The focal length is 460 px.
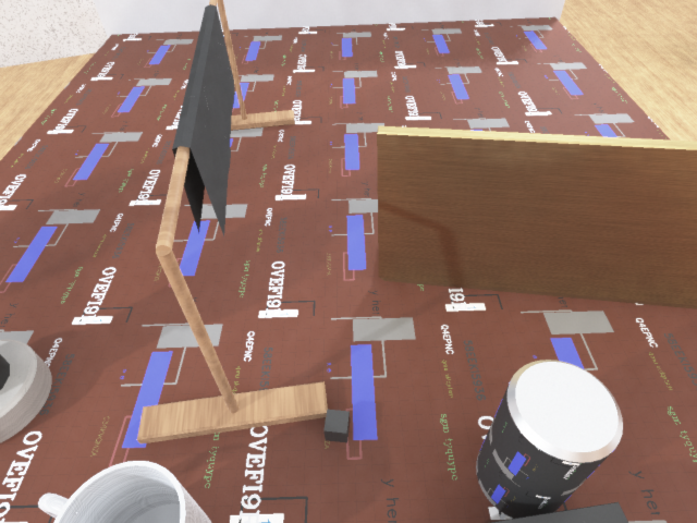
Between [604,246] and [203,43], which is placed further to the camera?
[203,43]

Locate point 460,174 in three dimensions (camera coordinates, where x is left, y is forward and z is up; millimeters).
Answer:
(-85, 353, 66)

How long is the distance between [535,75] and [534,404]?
750 millimetres

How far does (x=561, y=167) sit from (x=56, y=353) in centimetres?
48.7

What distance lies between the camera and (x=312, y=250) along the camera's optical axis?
550mm

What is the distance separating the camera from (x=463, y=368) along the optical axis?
43.3 cm

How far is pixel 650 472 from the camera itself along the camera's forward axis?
1.197ft

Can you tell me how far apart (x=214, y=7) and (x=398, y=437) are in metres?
0.51

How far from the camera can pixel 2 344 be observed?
0.42 m

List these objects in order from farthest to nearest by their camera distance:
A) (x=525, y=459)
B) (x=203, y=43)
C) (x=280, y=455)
(x=203, y=43), (x=280, y=455), (x=525, y=459)

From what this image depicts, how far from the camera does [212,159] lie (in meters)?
0.40

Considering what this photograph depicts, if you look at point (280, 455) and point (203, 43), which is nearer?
point (280, 455)

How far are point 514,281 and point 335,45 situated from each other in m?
0.72

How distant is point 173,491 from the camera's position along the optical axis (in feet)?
1.08

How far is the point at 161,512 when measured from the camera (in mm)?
351

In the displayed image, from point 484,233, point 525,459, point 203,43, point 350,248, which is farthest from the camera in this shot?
point 350,248

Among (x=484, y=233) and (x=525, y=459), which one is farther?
(x=484, y=233)

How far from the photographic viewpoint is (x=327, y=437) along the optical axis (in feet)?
1.26

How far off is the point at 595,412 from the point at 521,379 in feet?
0.14

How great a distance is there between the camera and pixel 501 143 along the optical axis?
321mm

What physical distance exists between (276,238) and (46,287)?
26.2 cm

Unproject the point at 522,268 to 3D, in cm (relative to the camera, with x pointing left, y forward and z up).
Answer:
(-17.0, 45.2, -0.7)

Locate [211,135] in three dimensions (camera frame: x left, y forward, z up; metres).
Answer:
(0.120, 0.408, 0.111)
